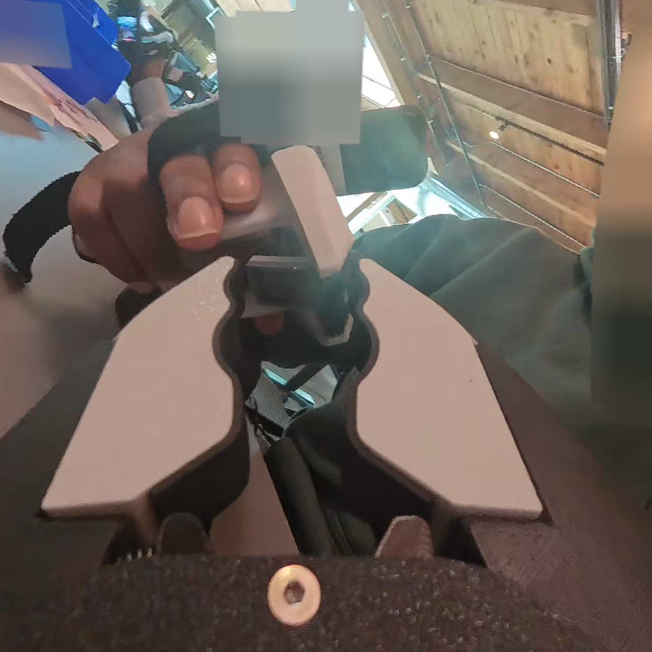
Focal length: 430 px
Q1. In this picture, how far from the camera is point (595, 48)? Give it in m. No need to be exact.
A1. Looks like 3.20m.

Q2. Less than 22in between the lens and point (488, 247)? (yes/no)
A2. yes

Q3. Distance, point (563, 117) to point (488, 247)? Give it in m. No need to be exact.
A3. Roughly 4.40m in a straight line.

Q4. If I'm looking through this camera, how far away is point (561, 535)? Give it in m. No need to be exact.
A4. It's 0.06m away.

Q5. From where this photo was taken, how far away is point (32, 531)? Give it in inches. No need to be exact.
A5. The camera is 2in from point (32, 531).

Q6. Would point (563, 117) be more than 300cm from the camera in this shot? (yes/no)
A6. yes

